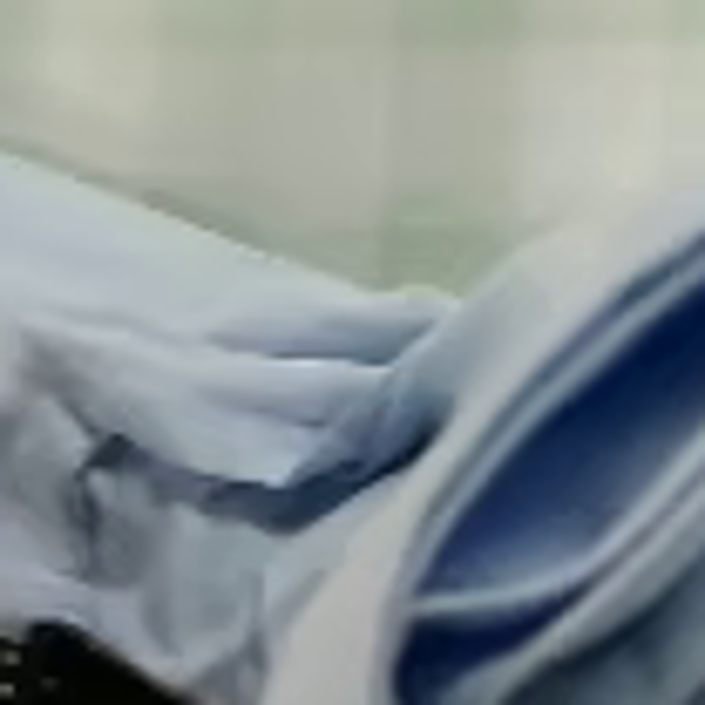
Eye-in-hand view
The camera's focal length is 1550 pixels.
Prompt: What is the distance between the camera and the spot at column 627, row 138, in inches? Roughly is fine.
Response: 17 inches.

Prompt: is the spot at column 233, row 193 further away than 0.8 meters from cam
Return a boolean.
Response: False

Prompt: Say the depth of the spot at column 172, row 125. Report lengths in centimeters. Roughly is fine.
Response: 48 centimeters.

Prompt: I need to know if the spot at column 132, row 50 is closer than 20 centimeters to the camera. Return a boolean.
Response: False

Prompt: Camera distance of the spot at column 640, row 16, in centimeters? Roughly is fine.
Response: 43 centimeters.

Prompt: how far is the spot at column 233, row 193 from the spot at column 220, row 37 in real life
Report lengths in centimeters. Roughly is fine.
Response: 5 centimeters.

